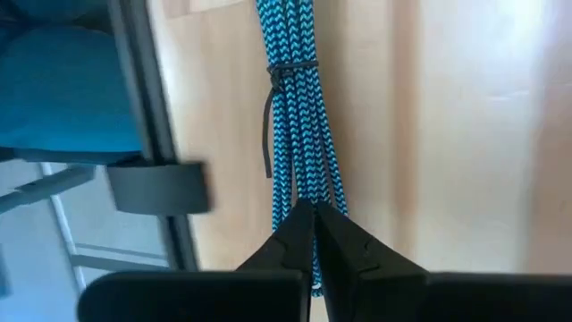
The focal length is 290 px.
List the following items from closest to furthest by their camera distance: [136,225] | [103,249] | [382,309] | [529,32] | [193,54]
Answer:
[382,309] → [529,32] → [193,54] → [136,225] → [103,249]

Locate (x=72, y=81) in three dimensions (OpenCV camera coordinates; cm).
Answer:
(-31.6, -12.0, 42.9)

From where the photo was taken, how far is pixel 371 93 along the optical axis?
0.114m

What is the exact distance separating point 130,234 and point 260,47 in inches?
46.63

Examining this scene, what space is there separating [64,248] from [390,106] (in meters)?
1.567

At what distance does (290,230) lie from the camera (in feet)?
0.259

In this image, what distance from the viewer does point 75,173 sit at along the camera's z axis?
2.156 ft

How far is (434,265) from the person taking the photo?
12.4cm

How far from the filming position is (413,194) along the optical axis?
0.119m

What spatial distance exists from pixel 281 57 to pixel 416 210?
3.22 inches

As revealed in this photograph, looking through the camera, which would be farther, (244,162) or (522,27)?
(244,162)

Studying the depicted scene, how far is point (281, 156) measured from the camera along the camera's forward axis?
0.375 ft

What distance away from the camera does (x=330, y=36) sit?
11.4 centimetres

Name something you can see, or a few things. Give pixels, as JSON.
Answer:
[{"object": "black twist tie", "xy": [266, 137]}, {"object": "strands", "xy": [308, 191]}, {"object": "teal braided USB cable", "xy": [299, 117]}]

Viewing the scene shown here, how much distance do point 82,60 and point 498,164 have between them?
519 mm

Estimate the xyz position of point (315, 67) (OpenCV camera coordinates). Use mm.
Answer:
(11, -35, 108)

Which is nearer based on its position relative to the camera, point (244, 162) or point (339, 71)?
point (339, 71)

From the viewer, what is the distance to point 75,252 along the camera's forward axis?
4.168 ft
